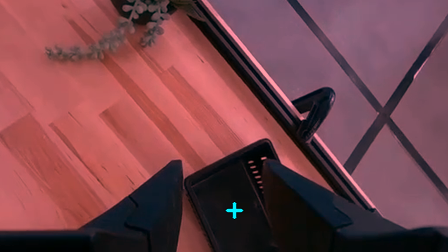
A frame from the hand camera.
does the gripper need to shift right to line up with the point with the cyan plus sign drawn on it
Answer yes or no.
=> yes
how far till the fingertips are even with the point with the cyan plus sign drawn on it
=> about 201 millimeters
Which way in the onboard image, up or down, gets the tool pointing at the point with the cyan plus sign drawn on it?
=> down
